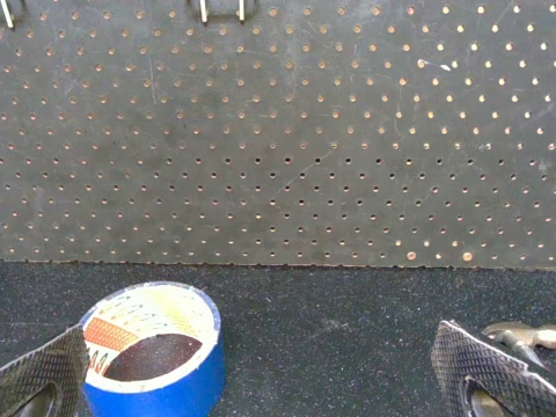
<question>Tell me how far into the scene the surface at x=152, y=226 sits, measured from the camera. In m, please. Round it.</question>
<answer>0.35 m</answer>
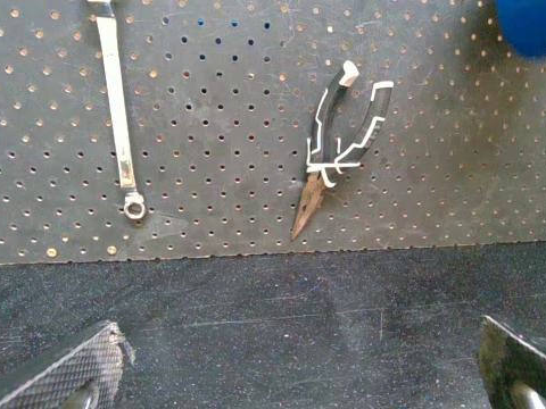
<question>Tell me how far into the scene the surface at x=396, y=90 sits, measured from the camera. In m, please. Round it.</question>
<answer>0.32 m</answer>
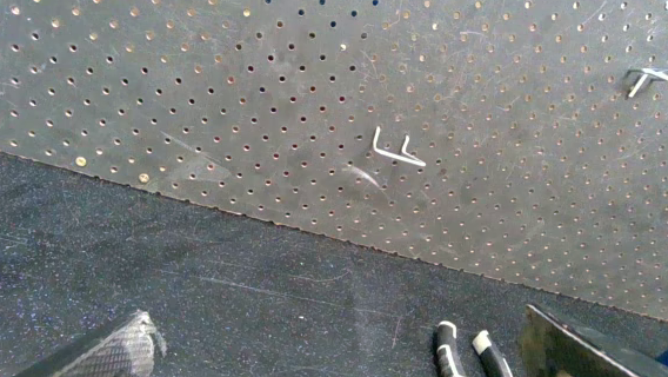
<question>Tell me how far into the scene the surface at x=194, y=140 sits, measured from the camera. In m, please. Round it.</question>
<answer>0.32 m</answer>
